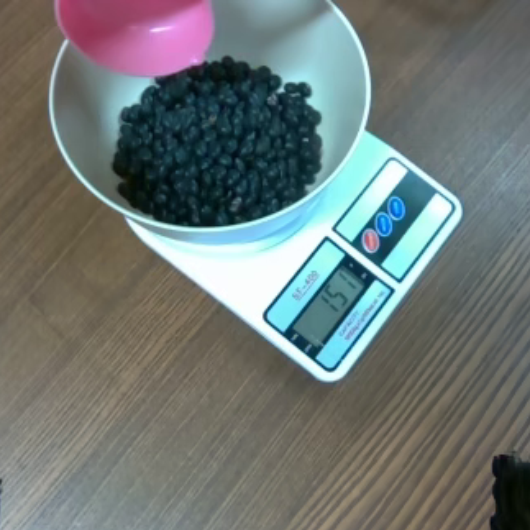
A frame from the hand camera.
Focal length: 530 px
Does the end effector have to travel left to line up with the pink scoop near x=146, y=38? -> yes
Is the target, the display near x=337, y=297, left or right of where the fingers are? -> I'd say right.
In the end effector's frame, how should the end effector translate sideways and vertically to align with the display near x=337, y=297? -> Go 50 mm right and 75 mm down.
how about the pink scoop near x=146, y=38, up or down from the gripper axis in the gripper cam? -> Camera frame says up.
